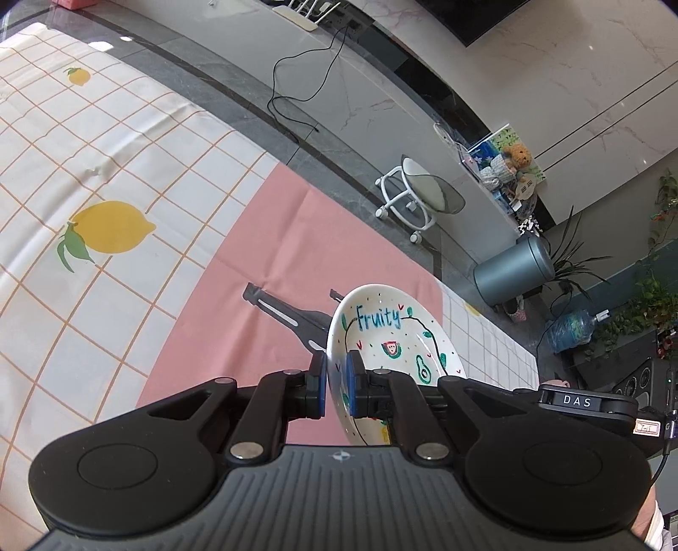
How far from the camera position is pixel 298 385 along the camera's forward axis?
0.104 m

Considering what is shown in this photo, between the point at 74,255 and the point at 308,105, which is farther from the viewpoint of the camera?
the point at 308,105

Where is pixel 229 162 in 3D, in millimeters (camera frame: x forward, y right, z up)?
(292, -113, 124)

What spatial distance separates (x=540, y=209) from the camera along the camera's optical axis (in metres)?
1.510

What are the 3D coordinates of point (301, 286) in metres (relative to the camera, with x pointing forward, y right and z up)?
(0.285, -0.035, -0.003)

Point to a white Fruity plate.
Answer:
[394, 335]

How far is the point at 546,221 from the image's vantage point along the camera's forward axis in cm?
155.6

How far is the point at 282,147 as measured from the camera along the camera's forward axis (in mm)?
999

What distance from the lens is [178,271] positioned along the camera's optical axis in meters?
0.216

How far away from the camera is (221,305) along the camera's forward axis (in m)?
0.228

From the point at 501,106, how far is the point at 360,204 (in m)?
0.873

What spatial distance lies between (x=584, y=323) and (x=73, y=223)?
8.713 feet

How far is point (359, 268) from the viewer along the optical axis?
0.352 meters

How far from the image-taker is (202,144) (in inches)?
10.94

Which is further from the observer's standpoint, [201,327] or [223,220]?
[223,220]

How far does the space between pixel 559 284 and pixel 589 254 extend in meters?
0.346

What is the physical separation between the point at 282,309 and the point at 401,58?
1.384 meters

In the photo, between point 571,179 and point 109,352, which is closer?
point 109,352

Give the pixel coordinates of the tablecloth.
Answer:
[106,178]
